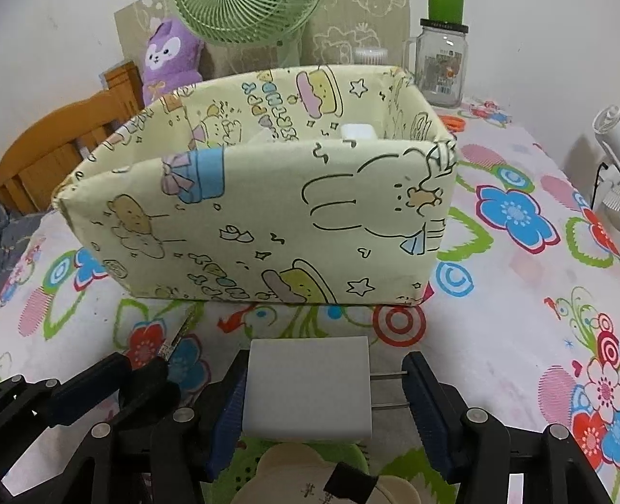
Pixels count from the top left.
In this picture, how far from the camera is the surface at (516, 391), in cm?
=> Around 11.2 cm
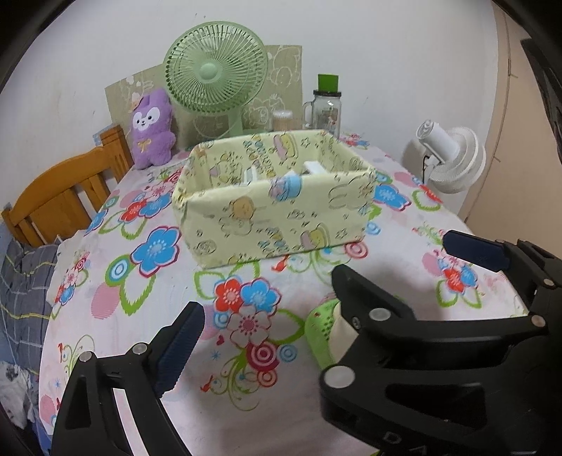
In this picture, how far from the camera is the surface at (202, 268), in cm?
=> Around 23.1 cm
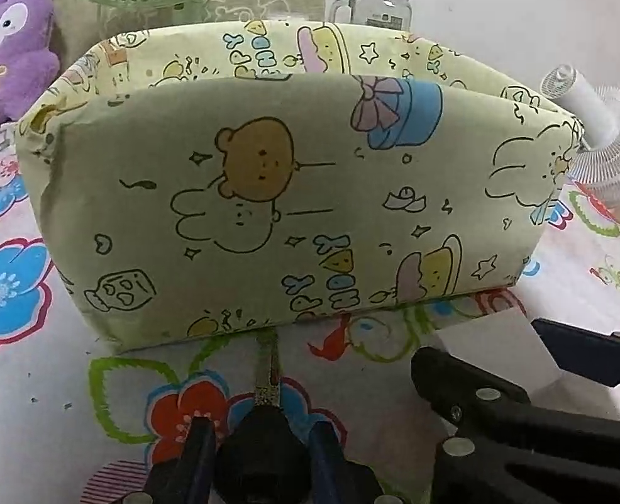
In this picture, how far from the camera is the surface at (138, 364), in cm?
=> Around 13.3 cm
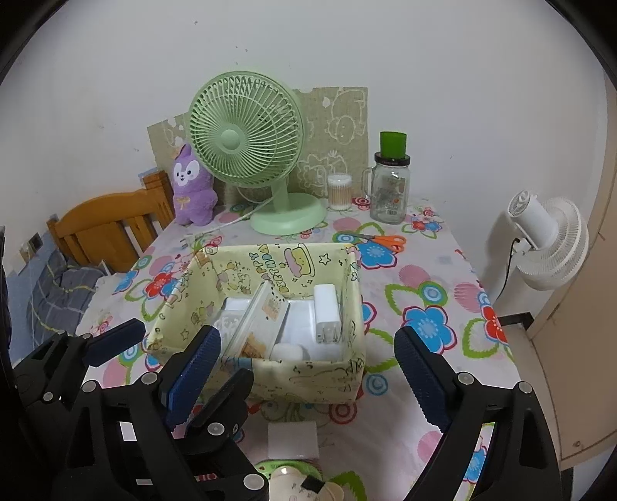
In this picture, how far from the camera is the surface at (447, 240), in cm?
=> Around 41.0 cm
